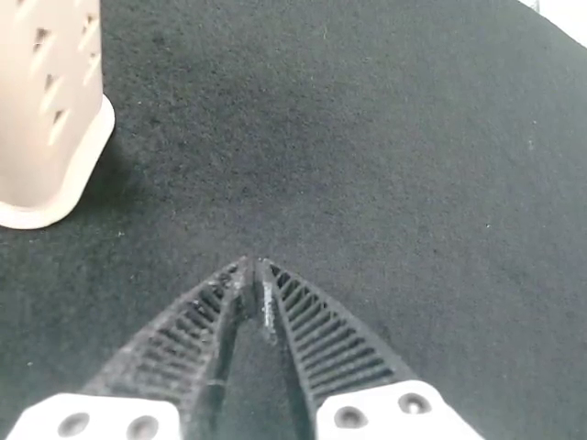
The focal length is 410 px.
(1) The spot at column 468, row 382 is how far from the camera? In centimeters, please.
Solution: 23.0 centimeters.
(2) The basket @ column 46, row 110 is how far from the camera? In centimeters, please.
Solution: 14.9 centimeters.
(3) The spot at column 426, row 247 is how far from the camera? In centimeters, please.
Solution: 25.6 centimeters.
